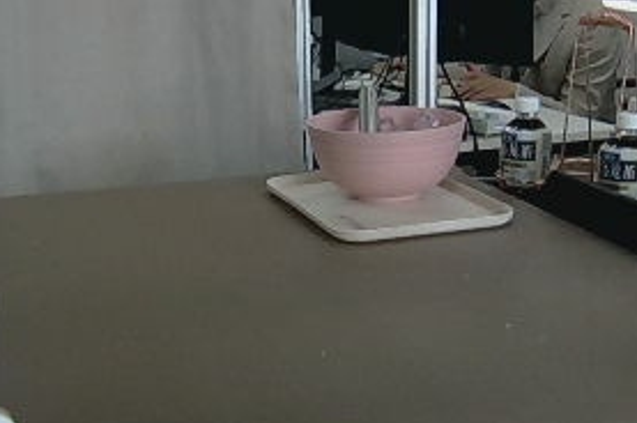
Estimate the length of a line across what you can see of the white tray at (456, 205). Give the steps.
True size ~ 25.8 cm
Opposite edges: (290, 206), (511, 209)
Apparent size = sqrt((511 - 290)**2 + (209 - 206)**2) = 221 px
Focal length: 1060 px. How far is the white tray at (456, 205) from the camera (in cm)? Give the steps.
Distance = focal length * true size / apparent size = 1060 * 25.8 / 221 = 123.7 cm
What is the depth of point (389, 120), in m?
1.396
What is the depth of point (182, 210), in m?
1.300
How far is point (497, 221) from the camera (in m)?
1.186
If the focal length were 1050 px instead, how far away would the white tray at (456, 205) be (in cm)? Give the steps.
Distance = focal length * true size / apparent size = 1050 * 25.8 / 221 = 122.6 cm
